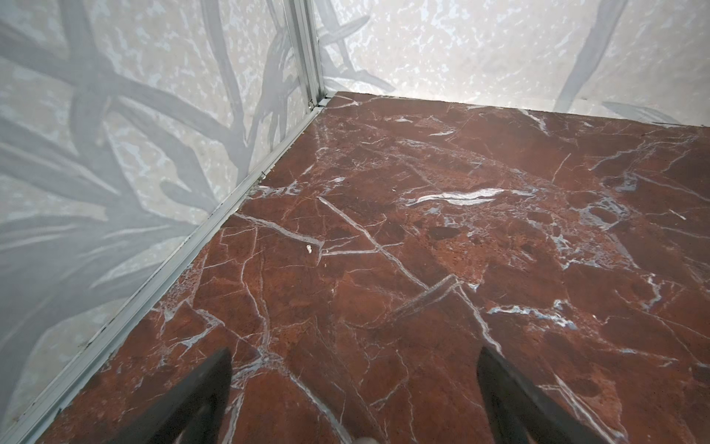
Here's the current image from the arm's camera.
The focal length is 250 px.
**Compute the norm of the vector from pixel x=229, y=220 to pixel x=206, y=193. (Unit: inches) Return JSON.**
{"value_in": 3.8}

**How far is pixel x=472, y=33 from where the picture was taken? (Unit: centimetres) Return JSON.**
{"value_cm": 33.6}

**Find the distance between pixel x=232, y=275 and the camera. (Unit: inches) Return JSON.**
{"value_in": 8.4}

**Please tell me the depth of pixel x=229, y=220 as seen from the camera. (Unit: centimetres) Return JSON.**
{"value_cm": 25.4}

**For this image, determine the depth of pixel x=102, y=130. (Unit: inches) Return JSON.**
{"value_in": 8.5}

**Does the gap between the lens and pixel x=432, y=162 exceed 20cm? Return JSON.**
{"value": true}

